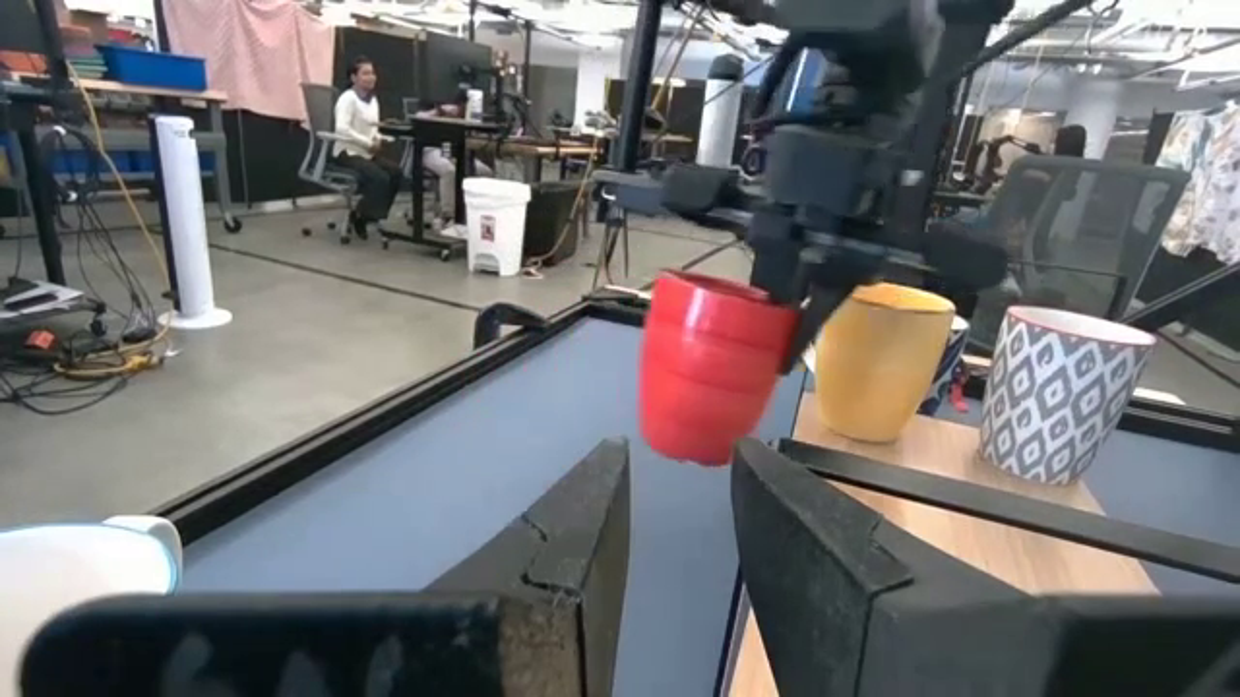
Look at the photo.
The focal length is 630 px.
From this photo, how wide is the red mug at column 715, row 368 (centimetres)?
7.9 centimetres.
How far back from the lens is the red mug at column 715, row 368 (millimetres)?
352 millimetres.
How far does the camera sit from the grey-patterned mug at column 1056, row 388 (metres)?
0.396 metres.
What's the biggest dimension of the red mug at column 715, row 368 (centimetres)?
11.2 centimetres.
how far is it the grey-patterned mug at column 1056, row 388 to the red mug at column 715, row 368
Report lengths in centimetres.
22.9 centimetres.
